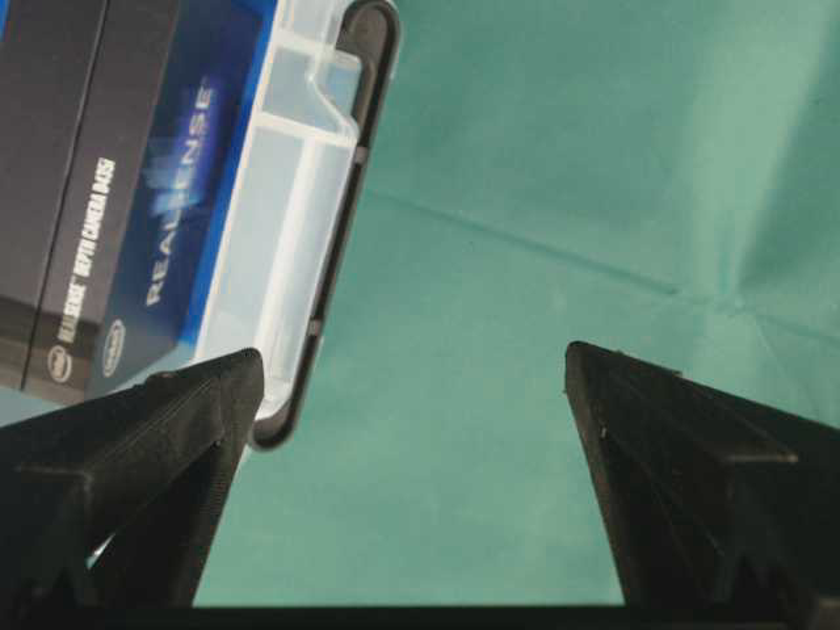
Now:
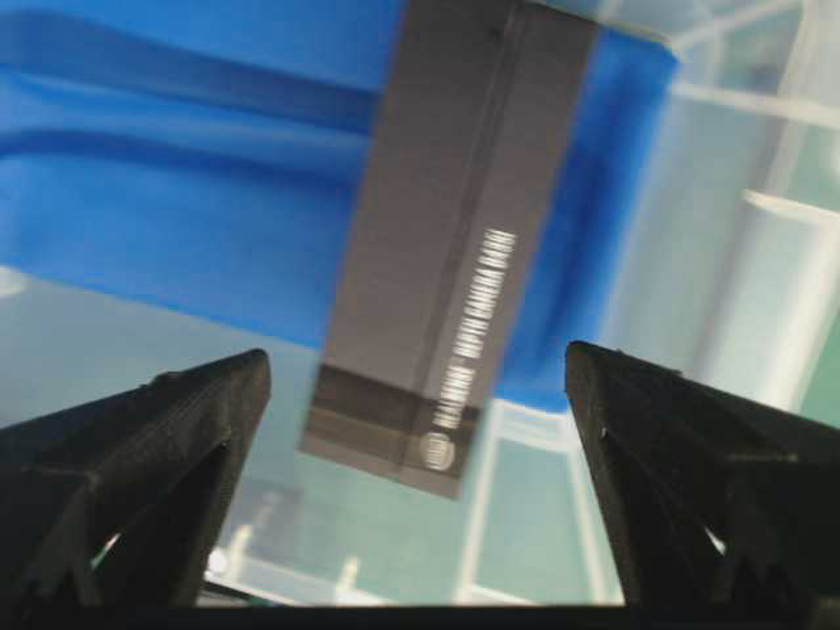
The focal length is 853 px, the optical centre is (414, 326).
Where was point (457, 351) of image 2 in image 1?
[72, 269]
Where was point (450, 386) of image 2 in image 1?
[68, 302]
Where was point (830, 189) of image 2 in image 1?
[304, 104]
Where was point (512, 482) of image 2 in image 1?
hidden
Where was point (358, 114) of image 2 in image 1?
hidden
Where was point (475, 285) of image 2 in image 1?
[88, 209]
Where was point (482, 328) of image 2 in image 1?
[90, 248]
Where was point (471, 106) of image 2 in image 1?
[74, 46]
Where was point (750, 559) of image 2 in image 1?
on the gripper
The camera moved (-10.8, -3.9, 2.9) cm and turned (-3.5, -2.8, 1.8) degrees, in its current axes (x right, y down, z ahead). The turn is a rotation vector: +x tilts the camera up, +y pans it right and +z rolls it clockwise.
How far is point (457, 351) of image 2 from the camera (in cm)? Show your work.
In image 1: (72, 269)
Lens distortion: small
With the camera's turn undone = (72, 269) rotated by (3.5, 2.8, -1.8) degrees = (115, 228)
Parallax in x = 115 - 457 = -342 px
Pixels from centre = 115 - 414 = -299 px
Depth = (focal length * move right - pixels from centre * move ahead) / parallax = (853 * (-10.8) - (-299) * 2.9) / (-342) = (-9212.4 - (-867.1)) / (-342) = -8345.3 / (-342) = 24.4 cm
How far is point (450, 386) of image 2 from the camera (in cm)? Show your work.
In image 1: (68, 302)
Lens distortion: small
With the camera's turn undone = (68, 302) rotated by (3.5, 2.8, -1.8) degrees = (113, 261)
Parallax in x = 113 - 450 = -337 px
Pixels from centre = 113 - 414 = -301 px
Depth = (focal length * move right - pixels from centre * move ahead) / parallax = (853 * (-10.8) - (-301) * 2.9) / (-337) = (-9212.4 - (-872.9)) / (-337) = -8339.5 / (-337) = 24.7 cm
